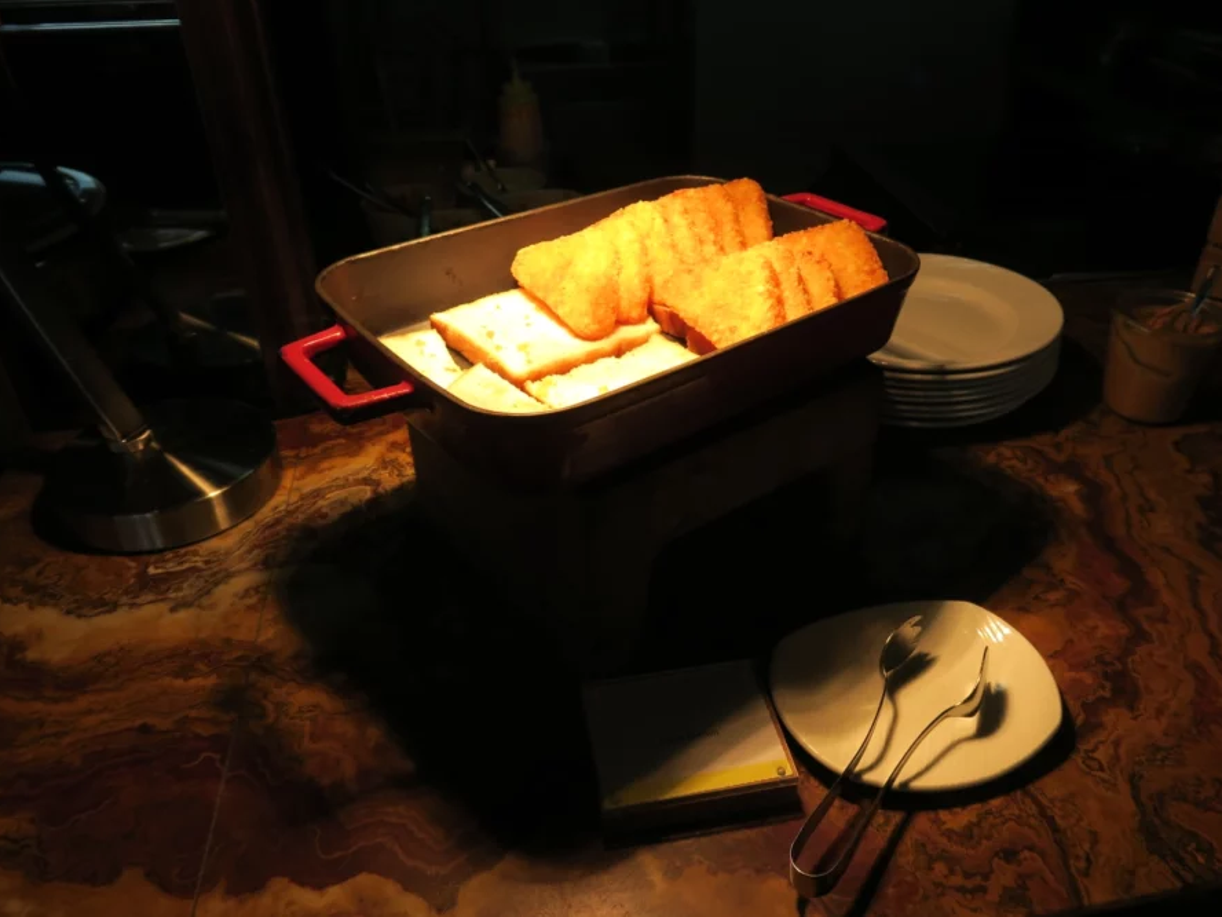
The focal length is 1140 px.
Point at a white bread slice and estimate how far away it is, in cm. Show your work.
Pixel: (527, 338)
Endpoints: (434, 327), (657, 332)
Size in pixels = √((657 − 434)² + (332 − 327)²) = 223 px
Real size ≈ 13.5 cm
Depth = focal length × real size / size in pixels = 1140 × 13.5 / 223 = 69.0 cm
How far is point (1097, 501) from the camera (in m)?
0.82
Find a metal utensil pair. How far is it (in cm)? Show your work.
Pixel: (855, 832)
Endpoints: (798, 894), (984, 647)
Size in pixels = √((984 − 798)² + (894 − 647)²) = 309 px
Real size ≈ 16.4 cm
Depth = focal length × real size / size in pixels = 1140 × 16.4 / 309 = 60.5 cm
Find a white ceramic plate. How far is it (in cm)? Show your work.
Pixel: (852, 689)
Endpoints: (771, 683), (1061, 708)
Size in pixels = √((1061 − 771)² + (708 − 683)²) = 291 px
Real size ≈ 16.4 cm
Depth = focal length × real size / size in pixels = 1140 × 16.4 / 291 = 64.2 cm
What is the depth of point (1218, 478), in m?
0.85
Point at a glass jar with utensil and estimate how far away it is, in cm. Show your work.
Pixel: (1159, 353)
Endpoints: (1123, 416), (1193, 293)
Size in pixels = √((1193 − 1123)² + (416 − 293)²) = 142 px
Real size ≈ 11.0 cm
Depth = focal length × real size / size in pixels = 1140 × 11.0 / 142 = 88.3 cm
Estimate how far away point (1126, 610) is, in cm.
72.9
